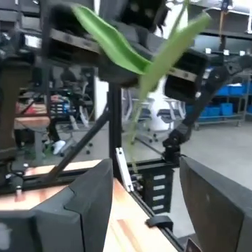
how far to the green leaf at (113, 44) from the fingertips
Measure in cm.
9.3
